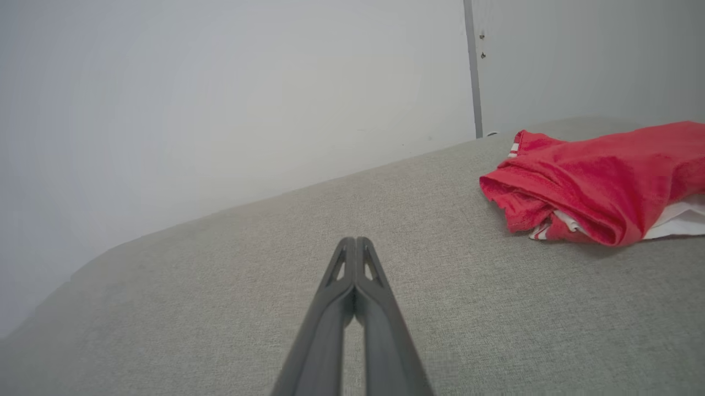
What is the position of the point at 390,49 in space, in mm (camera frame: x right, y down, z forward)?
(75, -333, 527)

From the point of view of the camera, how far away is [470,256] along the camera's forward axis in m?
0.227

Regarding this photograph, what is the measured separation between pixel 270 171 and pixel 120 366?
1.673 ft

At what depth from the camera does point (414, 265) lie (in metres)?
0.237

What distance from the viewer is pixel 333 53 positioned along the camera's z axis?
0.536 meters

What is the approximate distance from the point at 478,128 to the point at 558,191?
0.473m

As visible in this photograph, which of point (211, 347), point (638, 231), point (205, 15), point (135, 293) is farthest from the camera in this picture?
point (205, 15)

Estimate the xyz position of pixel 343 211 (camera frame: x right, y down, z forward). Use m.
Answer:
(-0.012, -0.010, 0.347)

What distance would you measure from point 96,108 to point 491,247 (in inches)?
34.16

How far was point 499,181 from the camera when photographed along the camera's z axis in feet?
0.829

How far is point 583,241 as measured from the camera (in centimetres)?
20.1

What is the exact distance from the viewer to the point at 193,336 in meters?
0.258

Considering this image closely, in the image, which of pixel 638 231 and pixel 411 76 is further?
pixel 411 76

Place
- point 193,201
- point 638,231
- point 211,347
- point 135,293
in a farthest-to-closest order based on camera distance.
point 193,201, point 135,293, point 211,347, point 638,231

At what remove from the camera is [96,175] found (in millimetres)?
723

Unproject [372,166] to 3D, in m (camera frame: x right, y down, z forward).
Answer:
(0.049, -0.131, 0.668)

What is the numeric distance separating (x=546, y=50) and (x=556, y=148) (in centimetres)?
47.9

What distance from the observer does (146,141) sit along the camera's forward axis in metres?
0.660

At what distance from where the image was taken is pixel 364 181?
1.333 ft

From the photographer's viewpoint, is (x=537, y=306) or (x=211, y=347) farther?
(x=211, y=347)

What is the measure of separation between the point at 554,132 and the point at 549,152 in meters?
0.160

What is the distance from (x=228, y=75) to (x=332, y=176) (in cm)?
31.3

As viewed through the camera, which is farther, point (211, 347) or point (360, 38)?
point (360, 38)
